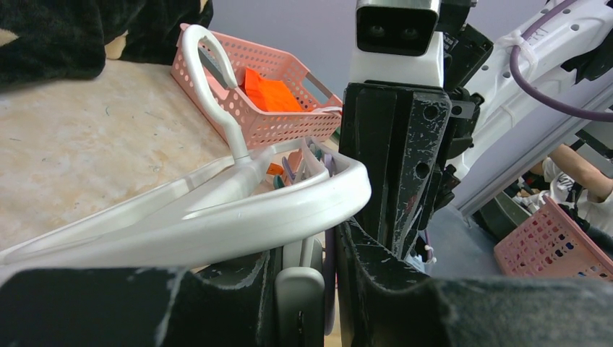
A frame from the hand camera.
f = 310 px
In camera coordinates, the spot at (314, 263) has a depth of 10.4cm.
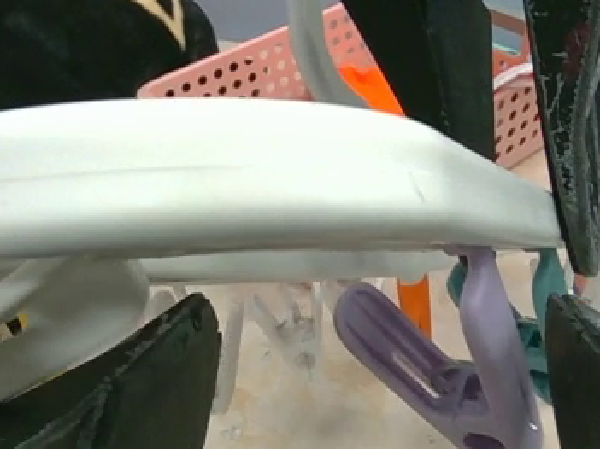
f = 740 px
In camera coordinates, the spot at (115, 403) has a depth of 9.6cm.
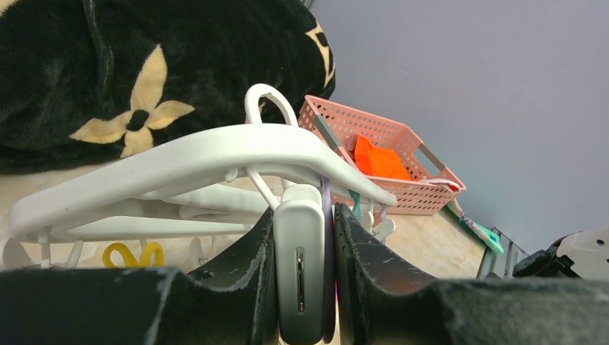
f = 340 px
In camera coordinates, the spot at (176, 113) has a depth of 40.5cm.
